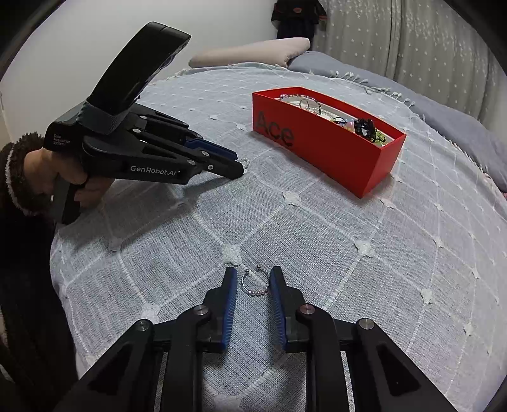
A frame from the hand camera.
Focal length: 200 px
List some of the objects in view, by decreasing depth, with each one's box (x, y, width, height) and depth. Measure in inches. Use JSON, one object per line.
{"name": "red box", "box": [253, 87, 153, 111], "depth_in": 6.0}
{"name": "black hair clip", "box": [354, 119, 22, 23], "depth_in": 5.7}

